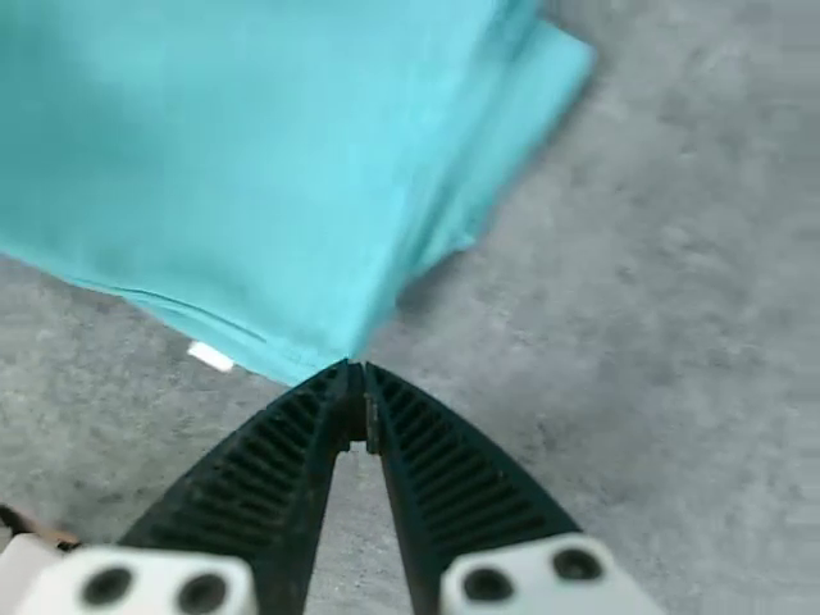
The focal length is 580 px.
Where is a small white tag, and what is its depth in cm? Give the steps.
Location: (209, 356)
Opposite edges: (190, 345), (231, 368)
Apparent size = √((231 − 190)² + (368 − 345)²) = 47 px
Actual size ≈ 1.8 cm
Distance from the camera = focal length × actual size ÷ apparent size = 580 × 1.8 ÷ 47 = 22.2 cm
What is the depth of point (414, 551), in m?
0.085
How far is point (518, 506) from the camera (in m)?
0.090
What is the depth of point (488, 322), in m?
0.214
